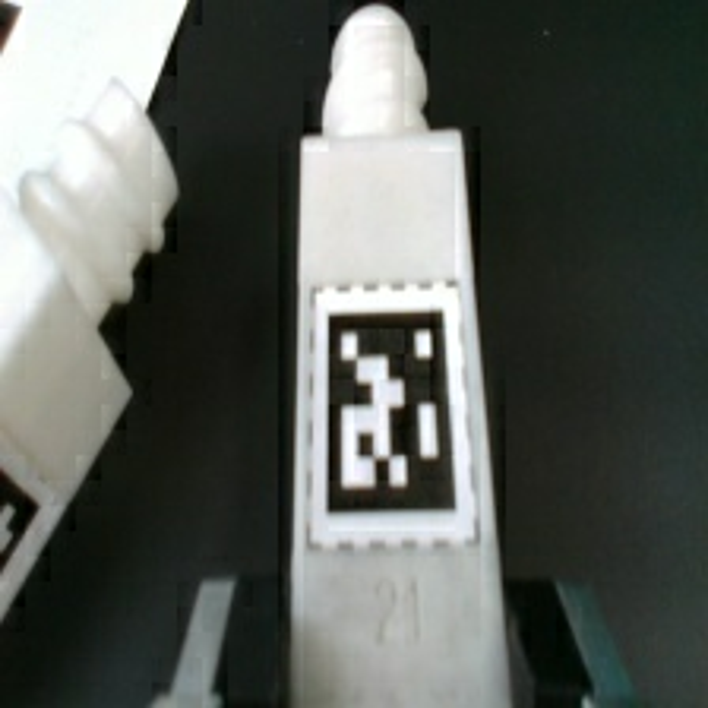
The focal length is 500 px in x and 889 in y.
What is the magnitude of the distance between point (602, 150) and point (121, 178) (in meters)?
0.117

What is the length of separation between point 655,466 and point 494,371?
0.035m

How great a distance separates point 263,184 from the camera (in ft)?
0.437

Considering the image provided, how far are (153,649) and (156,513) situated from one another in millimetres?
16

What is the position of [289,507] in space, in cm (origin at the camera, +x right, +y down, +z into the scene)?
(-1.5, 2.0, 10.9)

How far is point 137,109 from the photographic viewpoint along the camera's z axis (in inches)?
4.34

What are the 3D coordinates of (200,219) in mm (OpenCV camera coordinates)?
(-41, -19, 131)

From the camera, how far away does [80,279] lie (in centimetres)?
10.3

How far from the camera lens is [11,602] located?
0.347 ft

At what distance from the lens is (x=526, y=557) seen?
104 millimetres

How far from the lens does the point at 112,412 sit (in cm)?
11.2

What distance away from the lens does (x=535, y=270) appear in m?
0.123

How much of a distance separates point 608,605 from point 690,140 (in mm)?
77

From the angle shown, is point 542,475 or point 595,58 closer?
point 542,475

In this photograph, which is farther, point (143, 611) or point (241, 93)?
point (241, 93)

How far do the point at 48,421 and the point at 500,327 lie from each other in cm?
9.8

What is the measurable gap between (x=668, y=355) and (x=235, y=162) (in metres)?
0.110

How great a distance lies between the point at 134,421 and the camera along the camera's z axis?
116 millimetres

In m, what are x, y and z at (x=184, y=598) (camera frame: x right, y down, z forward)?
(-0.036, 0.029, 0.105)

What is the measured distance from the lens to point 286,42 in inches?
5.78

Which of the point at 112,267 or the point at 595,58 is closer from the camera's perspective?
the point at 112,267
